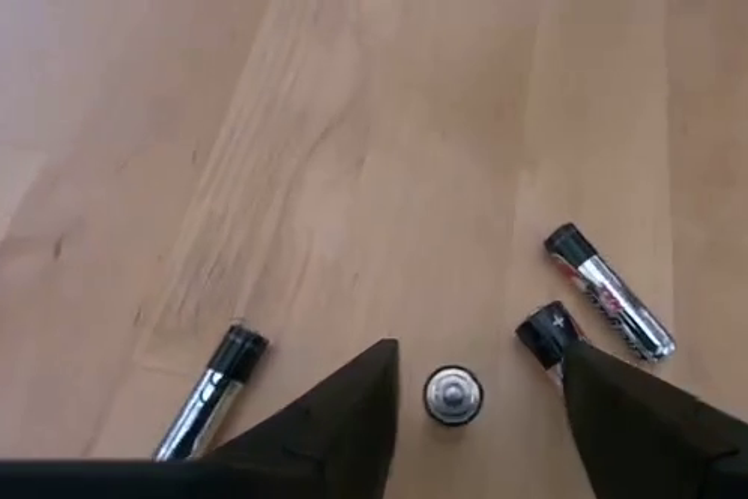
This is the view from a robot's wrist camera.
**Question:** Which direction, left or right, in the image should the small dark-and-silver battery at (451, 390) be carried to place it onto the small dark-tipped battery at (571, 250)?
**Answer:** right

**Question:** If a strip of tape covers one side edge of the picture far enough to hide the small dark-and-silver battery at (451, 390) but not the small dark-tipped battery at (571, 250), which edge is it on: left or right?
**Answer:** left

